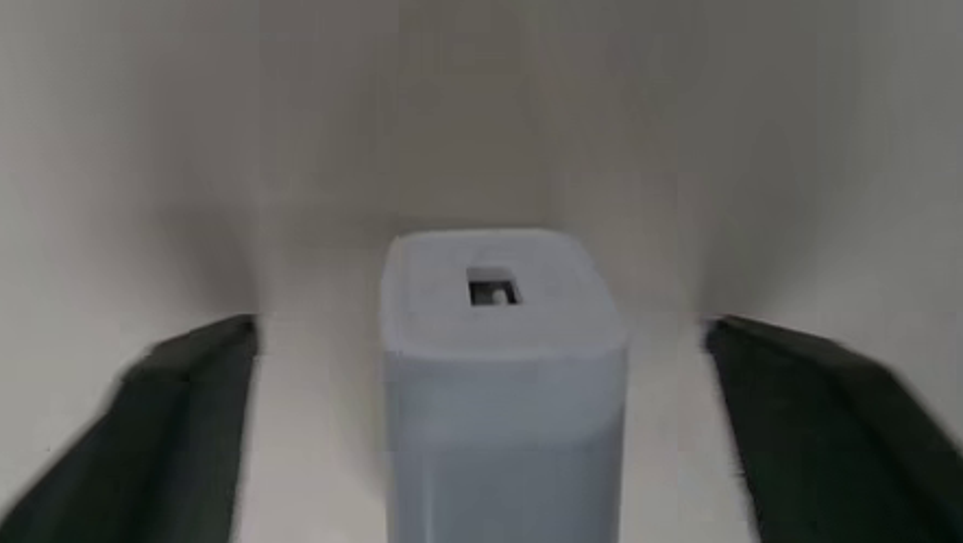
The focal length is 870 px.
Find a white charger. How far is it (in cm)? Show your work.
Location: (502, 496)
Edges: (388, 498), (619, 498)
Size in the image = 619 - 388 = 231 px
Actual size ~ 2.2 cm
Distance = focal length * actual size / size in the image = 870 * 2.2 / 231 = 8.3 cm
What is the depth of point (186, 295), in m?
0.105
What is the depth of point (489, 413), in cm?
7.9
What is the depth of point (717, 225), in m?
0.100
